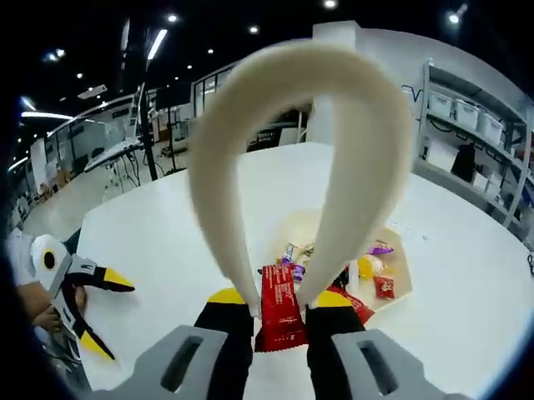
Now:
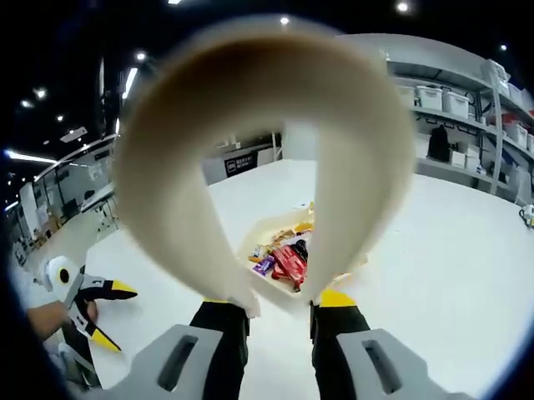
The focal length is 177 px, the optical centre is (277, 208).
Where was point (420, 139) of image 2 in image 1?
[447, 152]
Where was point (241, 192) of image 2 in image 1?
[265, 171]
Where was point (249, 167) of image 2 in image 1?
[271, 143]
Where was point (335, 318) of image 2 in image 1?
on the gripper
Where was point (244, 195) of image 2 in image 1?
[268, 175]
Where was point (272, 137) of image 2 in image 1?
[298, 117]
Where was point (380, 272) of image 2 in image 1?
[412, 299]
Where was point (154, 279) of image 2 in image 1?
[155, 269]
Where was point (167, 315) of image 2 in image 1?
[168, 321]
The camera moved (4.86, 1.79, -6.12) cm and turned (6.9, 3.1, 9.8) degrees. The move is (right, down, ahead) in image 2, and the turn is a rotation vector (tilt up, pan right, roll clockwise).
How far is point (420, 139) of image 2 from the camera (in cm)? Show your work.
Match in image 1: (447, 152)
Lens distortion: too large to triangulate
Estimated depth ≈ 138.2 cm
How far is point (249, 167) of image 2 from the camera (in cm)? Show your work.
Match in image 1: (271, 143)
Lens distortion: small
With the camera's turn undone = (271, 143) rotated by (-6.9, -3.1, -9.8) degrees = (253, 169)
Parallax in x = 253 - 249 = 4 px, too small to triangulate
Estimated depth ≈ 234.7 cm
